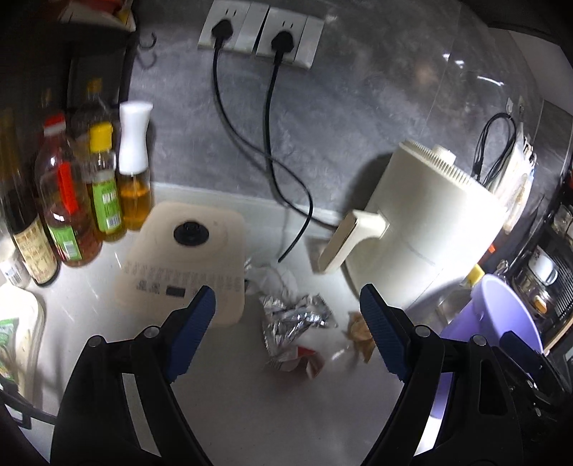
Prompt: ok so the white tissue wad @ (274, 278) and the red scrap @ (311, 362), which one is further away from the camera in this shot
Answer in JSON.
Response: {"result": "white tissue wad"}

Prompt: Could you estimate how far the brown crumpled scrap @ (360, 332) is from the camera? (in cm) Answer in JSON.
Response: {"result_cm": 26.9}

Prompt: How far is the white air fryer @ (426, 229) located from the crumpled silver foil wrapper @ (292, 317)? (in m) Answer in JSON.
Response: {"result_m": 0.201}

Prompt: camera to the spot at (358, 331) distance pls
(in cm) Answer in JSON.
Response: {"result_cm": 27.2}

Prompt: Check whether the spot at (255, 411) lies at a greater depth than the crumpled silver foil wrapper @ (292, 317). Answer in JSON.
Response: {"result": false}

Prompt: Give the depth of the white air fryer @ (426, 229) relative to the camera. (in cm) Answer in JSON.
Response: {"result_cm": 23.7}

